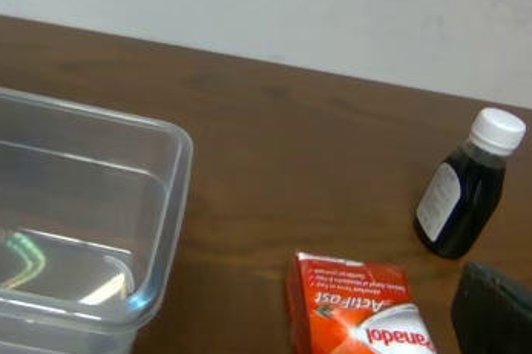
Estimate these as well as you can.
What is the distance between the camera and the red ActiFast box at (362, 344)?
Approximately 24.8cm.
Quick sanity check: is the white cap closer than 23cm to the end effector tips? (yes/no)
no
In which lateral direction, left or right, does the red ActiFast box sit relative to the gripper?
Should be right.
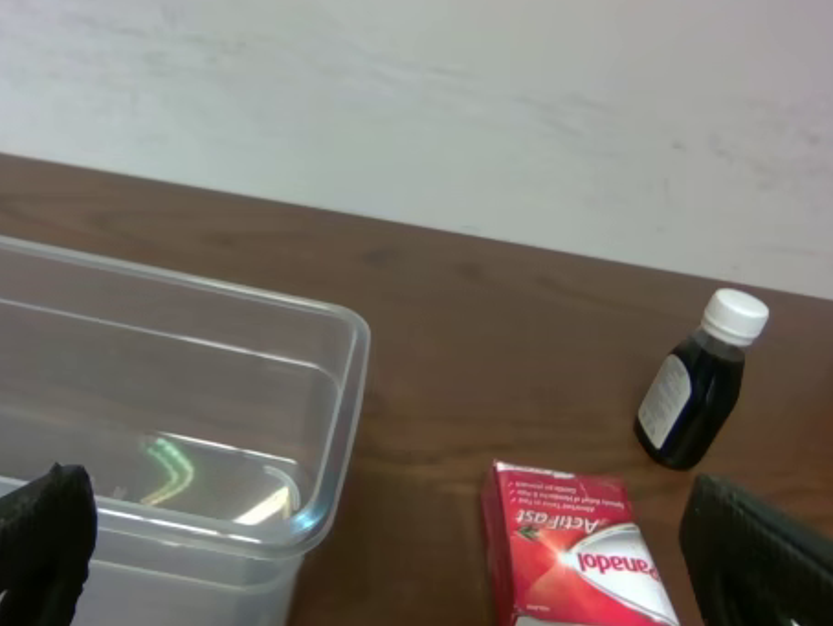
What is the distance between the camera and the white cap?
Approximately 32.7cm.
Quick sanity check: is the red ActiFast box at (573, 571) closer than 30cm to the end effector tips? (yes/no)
yes
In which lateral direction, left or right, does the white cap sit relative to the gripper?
Should be right.
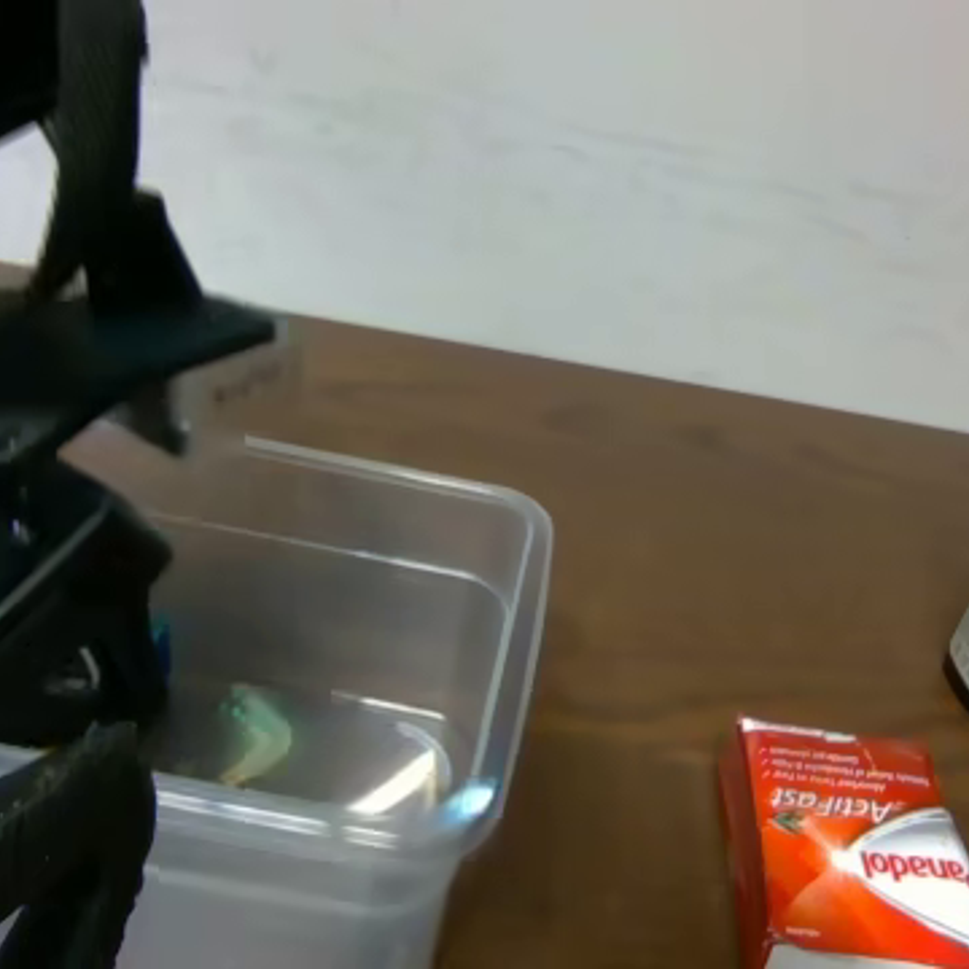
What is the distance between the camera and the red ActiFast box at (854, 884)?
Approximately 24.7cm.
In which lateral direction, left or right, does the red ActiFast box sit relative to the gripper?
Should be right.
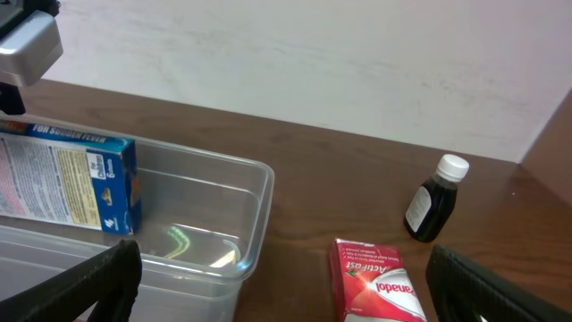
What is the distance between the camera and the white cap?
Approximately 32.6cm.
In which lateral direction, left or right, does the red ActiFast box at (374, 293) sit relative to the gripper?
Should be right.
